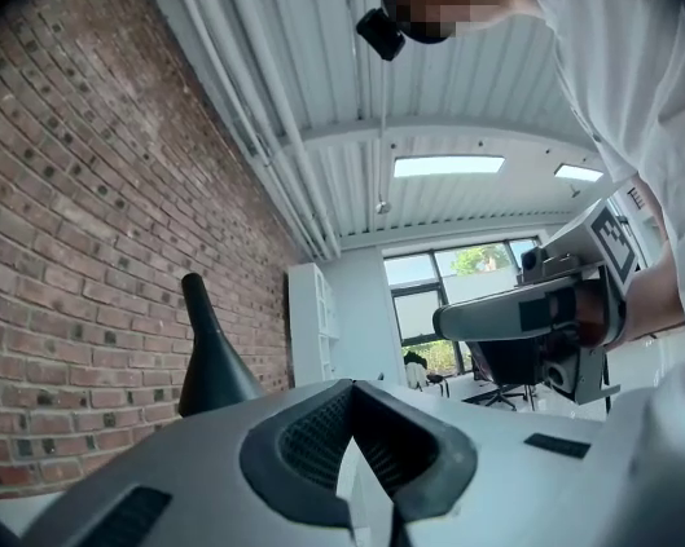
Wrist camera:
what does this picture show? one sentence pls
A gripper's view of a bright room with a brick wall and a window, with a person in white on the right with a second gripper-like device at their hand.
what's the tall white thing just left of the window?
a white shelf unit
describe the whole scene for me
A wide-angle view from a gripper, with its dark jaws at the bottom and a black cone-shaped object with a narrow neck behind them on the left. A person in a white shirt on the right has another gripper-like device at their hand. Behind is a bright room with a brick wall, a white shelf unit, a large window and a white ribbed ceiling with lit panels.
If you stretched a string from point 442,386 straight to the lamp located at 210,360, how long would it be? No need to be exact.
3.0 m
